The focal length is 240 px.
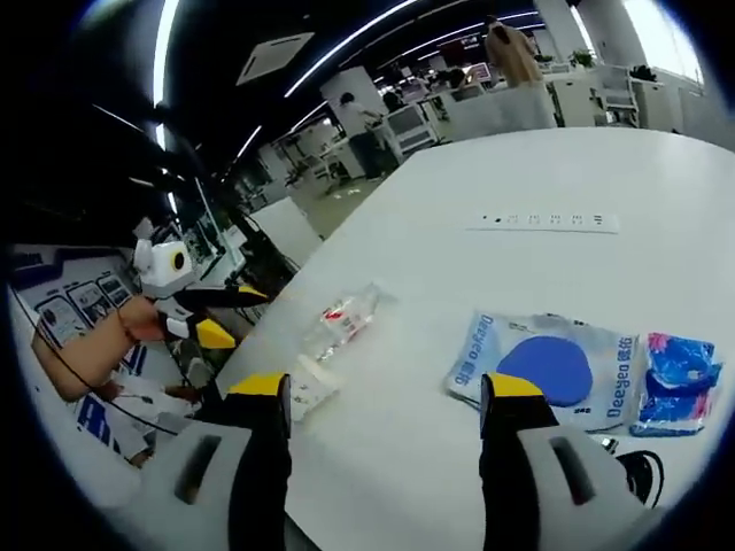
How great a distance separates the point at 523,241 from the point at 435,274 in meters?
0.161

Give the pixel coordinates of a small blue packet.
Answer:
[678,379]

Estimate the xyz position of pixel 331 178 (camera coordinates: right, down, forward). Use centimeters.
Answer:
(-102.7, -185.3, 473.9)

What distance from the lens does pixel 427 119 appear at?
254.0 centimetres

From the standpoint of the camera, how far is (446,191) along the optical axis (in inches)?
23.90

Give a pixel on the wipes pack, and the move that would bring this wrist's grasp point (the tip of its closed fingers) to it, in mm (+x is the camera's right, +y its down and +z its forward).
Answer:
[548,370], offset (161, 50, 61)

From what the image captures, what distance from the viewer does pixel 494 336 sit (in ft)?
0.826

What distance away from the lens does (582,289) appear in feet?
0.764

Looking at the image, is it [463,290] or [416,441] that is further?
[463,290]

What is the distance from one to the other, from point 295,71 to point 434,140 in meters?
3.293

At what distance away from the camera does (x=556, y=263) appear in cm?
28.4

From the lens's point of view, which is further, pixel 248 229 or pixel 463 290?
pixel 248 229

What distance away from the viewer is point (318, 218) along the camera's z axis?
368.0 centimetres

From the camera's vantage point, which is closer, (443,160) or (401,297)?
(401,297)

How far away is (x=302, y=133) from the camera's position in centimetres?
470.5

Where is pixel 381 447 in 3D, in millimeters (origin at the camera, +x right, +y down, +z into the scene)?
(1, 210, 226)

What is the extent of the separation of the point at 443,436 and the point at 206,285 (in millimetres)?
368

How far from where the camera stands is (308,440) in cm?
27.0

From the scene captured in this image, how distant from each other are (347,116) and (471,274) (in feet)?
12.011
